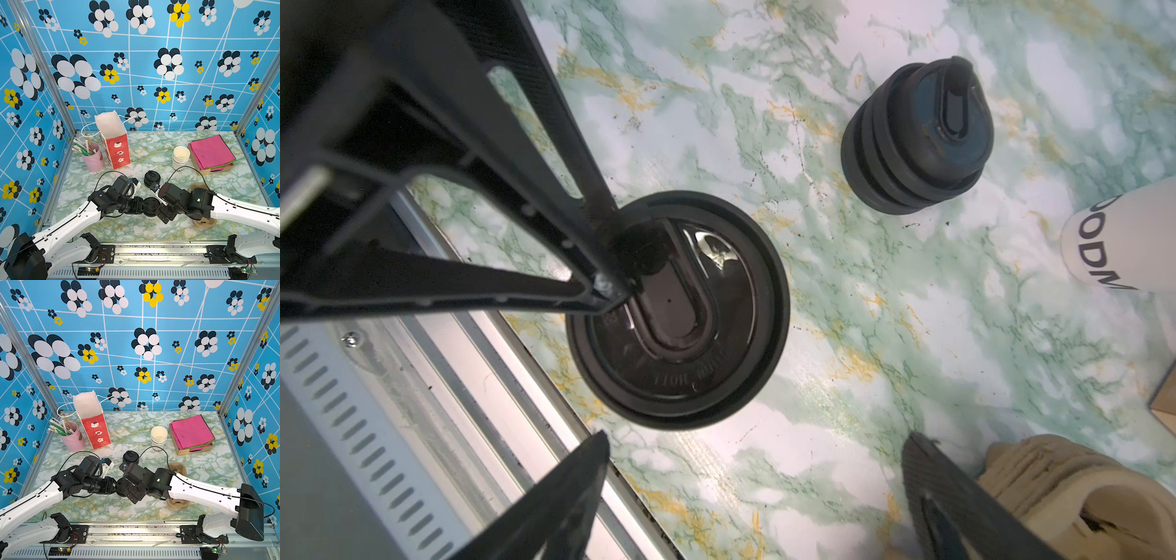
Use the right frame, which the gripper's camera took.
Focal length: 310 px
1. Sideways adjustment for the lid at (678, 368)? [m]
left by 0.025 meters
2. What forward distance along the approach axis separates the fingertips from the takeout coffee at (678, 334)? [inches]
1.1 inches
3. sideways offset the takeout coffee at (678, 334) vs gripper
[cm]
left by 2.5 centimeters
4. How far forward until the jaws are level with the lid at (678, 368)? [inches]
1.0 inches
